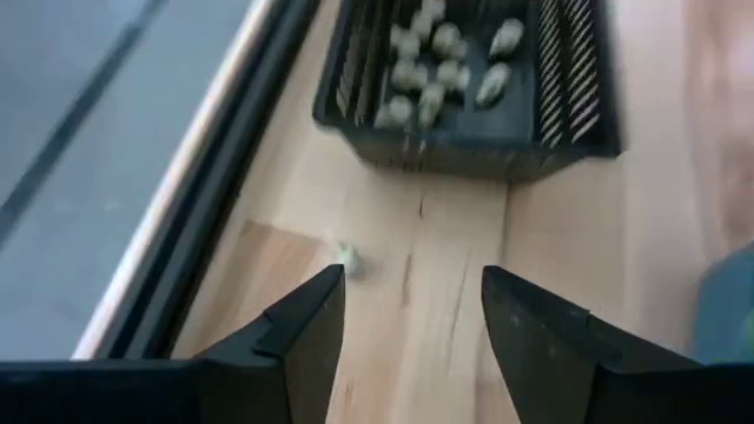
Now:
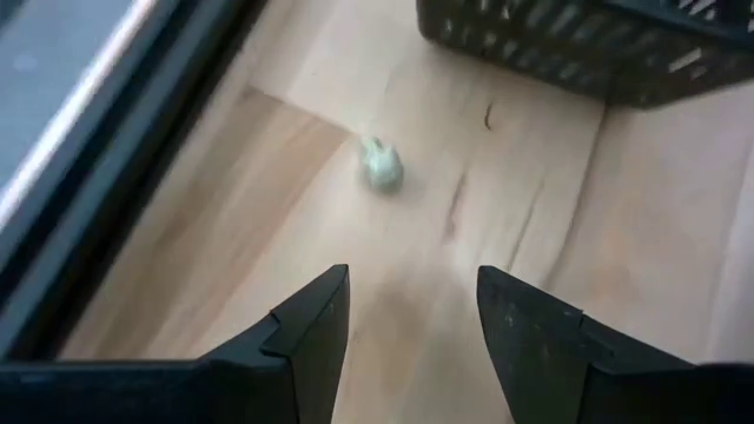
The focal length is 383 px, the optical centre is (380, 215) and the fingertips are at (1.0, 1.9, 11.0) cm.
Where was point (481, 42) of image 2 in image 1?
[401, 157]
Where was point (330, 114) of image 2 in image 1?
[306, 230]
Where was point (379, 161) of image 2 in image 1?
[344, 258]
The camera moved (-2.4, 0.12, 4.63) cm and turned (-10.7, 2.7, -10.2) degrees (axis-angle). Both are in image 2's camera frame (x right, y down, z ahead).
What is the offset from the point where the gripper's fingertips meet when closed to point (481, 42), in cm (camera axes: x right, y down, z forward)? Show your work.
In image 1: (401, 157)
Lens distortion: small
With the camera's turn undone = (401, 157) rotated by (10.7, -2.7, 10.2) degrees = (400, 85)
Disparity in x = 400 − 481 = -81 px
Pixels from centre = 400 − 380 = 20 px
Depth = (focal length × move right − pixels from centre × move ahead) / disparity = (383 × (-2.4) − 20 × 4.63) / (-81) = (-919.2 − 92.6) / (-81) = -1011.8 / (-81) = 12.5 cm
Right of the camera = (x − centre x) × depth / focal length = (481 − 380) × 12.5 / 383 = 3.3 cm
Down from the camera = (y − centre y) × depth / focal length = (42 − 215) × 12.5 / 383 = -5.6 cm
Offset = (right, down, depth) − fingertips = (3.3, -5.6, 12.5) − (1.0, 1.9, 11.0) = (2.3, -7.5, 1.5) cm
Between the fingers? no
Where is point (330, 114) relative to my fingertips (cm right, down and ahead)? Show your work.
In image 1: (306, 230)
Lens distortion: small
With the camera's turn undone = (306, 230) rotated by (10.7, -2.7, 10.2) degrees = (291, 143)
Disparity in x = 291 − 330 = -39 px
Pixels from centre = 291 − 380 = -89 px
Depth = (focal length × move right − pixels from centre × move ahead) / disparity = (383 × (-2.4) − (-89) × 4.63) / (-39) = (-919.2 − (-412.07)) / (-39) = -507.13 / (-39) = 13.0 cm
Right of the camera = (x − centre x) × depth / focal length = (330 − 380) × 13.0 / 383 = -1.7 cm
Down from the camera = (y − centre y) × depth / focal length = (114 − 215) × 13.0 / 383 = -3.4 cm
Offset = (right, down, depth) − fingertips = (-1.7, -3.4, 13.0) − (1.0, 1.9, 11.0) = (-2.7, -5.3, 2.0) cm
Between the fingers? no
